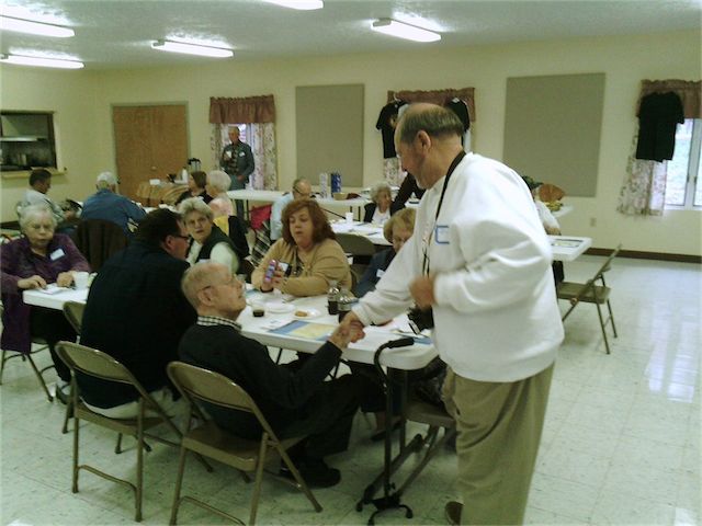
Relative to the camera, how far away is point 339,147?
921 centimetres

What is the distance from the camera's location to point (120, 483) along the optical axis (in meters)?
2.50

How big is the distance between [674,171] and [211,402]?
23.3ft

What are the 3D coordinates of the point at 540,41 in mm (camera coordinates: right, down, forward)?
(2451, -2878, 7566)

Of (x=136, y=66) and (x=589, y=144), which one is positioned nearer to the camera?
(x=589, y=144)

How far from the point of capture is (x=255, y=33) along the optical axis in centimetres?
712

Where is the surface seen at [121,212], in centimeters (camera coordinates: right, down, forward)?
(-204, -45, 518)

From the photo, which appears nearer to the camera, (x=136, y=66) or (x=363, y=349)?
(x=363, y=349)

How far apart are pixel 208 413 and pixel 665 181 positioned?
22.4ft

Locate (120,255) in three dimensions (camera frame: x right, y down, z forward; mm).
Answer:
(-976, -30, 2469)

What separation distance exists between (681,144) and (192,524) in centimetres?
728

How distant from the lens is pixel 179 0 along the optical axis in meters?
5.51

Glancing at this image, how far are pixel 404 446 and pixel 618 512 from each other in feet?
2.91

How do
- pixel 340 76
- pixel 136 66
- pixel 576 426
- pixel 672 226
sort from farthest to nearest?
pixel 136 66, pixel 340 76, pixel 672 226, pixel 576 426

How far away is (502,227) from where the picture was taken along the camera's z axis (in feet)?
5.14

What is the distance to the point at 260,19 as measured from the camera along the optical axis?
6.23m

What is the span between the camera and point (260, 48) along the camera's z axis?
8.38 meters

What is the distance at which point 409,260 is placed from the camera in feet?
6.88

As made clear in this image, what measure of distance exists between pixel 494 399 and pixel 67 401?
246cm

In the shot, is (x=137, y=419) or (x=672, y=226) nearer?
(x=137, y=419)

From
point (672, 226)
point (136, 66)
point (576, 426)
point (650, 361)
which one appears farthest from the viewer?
point (136, 66)

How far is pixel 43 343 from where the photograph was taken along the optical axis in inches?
132

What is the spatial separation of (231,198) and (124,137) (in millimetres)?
4530
